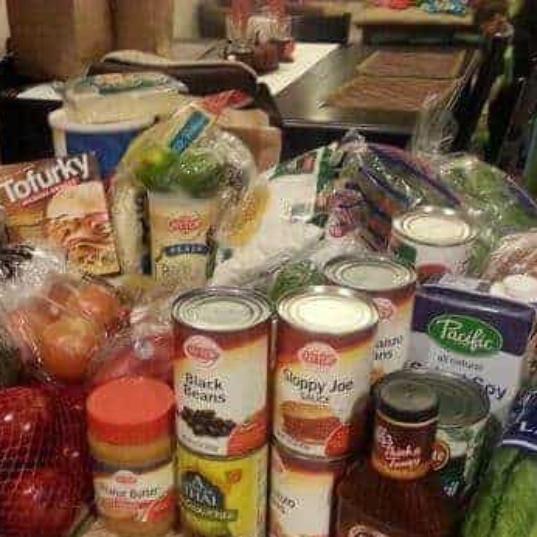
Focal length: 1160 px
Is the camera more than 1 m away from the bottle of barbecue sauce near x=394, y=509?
no

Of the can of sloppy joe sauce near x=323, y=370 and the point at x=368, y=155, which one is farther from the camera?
the point at x=368, y=155

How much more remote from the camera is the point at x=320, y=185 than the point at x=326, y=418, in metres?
0.261 m

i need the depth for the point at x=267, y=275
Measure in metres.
1.014 m

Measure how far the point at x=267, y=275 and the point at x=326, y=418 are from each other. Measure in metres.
0.230 m

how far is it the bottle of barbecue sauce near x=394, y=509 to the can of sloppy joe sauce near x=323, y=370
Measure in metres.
0.109 m

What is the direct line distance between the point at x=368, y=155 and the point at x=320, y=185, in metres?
0.052 m

